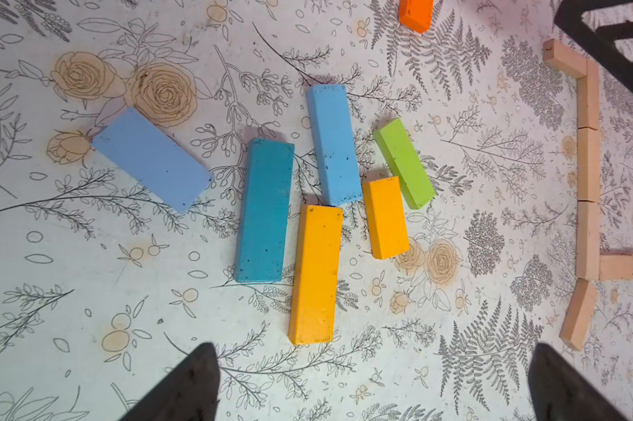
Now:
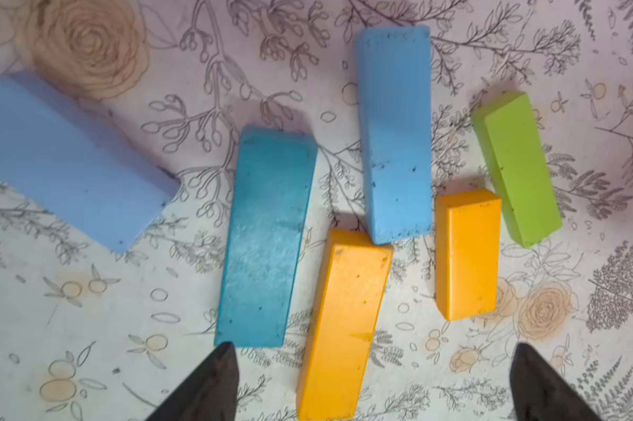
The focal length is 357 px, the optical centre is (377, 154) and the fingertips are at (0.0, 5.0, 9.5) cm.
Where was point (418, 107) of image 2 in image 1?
[345, 125]
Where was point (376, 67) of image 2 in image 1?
[320, 104]
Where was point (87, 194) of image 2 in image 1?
[167, 173]
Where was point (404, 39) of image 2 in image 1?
[333, 90]
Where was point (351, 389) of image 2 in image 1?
[329, 317]
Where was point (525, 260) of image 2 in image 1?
[421, 224]
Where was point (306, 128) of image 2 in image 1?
[284, 141]
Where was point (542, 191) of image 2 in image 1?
[421, 174]
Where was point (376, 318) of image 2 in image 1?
[337, 267]
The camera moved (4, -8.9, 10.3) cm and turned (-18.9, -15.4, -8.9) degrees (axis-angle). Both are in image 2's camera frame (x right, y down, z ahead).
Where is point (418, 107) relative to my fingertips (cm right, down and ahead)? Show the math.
Match in image 1: (345, 125)
Lens distortion: small
Without the rotation = (345, 125) rotated by (18.9, 15.4, 8.9) degrees = (459, -1)
Parallax in y = -1 - 107 = -108 px
Pixels from centre = -1 - 154 = -155 px
Depth = (focal length * move down - pixels from centre * move ahead) / parallax = (357 * (-8.9) - (-155) * 10.3) / (-108) = (-3177.3 - (-1596.5)) / (-108) = -1580.8 / (-108) = 14.6 cm
Right of the camera = (x - centre x) * depth / focal length = (418 - 377) * 14.6 / 357 = 1.7 cm
Down from the camera = (y - centre y) * depth / focal length = (107 - 154) * 14.6 / 357 = -1.9 cm
Offset = (right, down, depth) - fingertips = (1.7, -1.9, 14.6) - (0.0, 5.0, 9.5) = (1.7, -6.9, 5.1) cm
Between the fingers? no
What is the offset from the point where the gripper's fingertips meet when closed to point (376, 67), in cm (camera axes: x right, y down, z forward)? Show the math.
Match in image 1: (320, 104)
Lens distortion: small
Without the rotation = (320, 104) rotated by (18.9, 15.4, 8.9) degrees = (436, -28)
Parallax in y = -28 - 67 = -95 px
Pixels from centre = -28 - 154 = -182 px
Depth = (focal length * move down - pixels from centre * move ahead) / parallax = (357 * (-8.9) - (-182) * 10.3) / (-95) = (-3177.3 - (-1874.6)) / (-95) = -1302.7 / (-95) = 13.7 cm
Right of the camera ≈ 0.0 cm
Down from the camera ≈ -3.1 cm
Offset = (right, down, depth) - fingertips = (0.0, -3.1, 13.7) - (0.0, 5.0, 9.5) = (0.0, -8.1, 4.2) cm
Between the fingers? no
